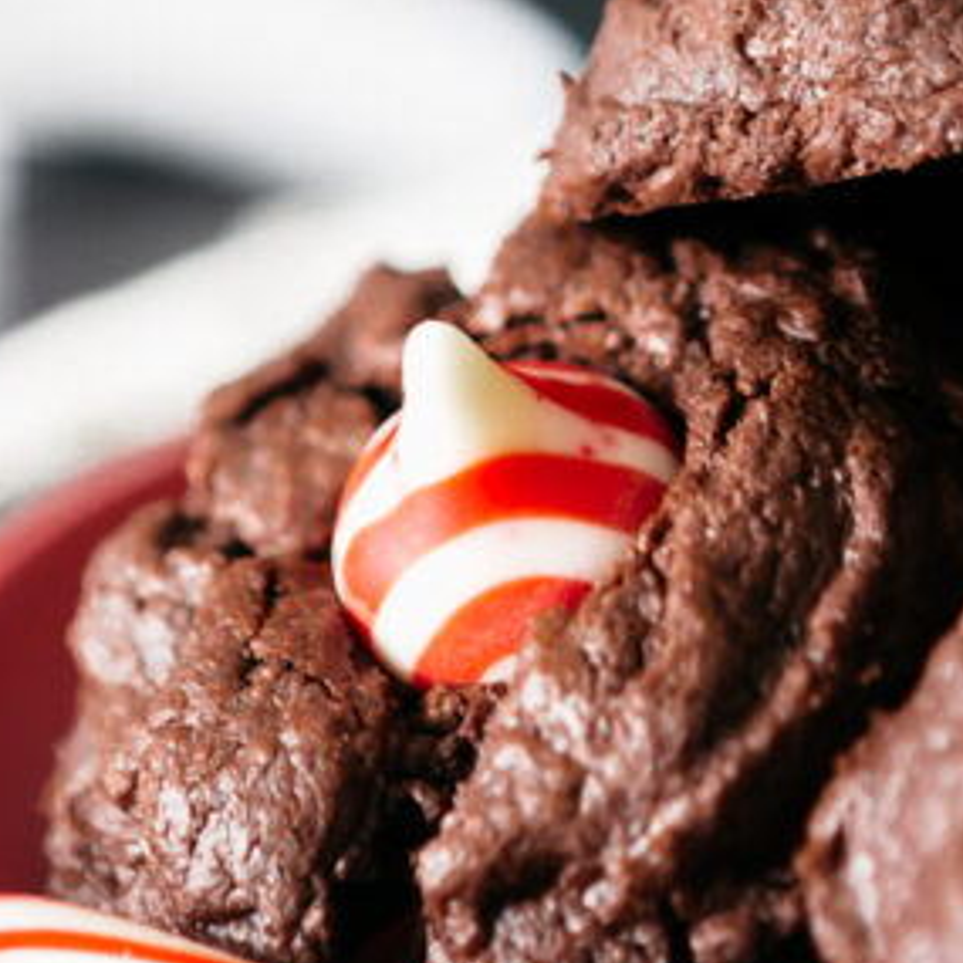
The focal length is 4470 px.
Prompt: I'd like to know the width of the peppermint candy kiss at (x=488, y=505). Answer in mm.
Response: 21mm

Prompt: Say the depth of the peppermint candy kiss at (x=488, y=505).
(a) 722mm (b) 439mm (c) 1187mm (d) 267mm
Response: d

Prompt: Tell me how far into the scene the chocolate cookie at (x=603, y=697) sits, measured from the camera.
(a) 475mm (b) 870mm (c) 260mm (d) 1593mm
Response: c

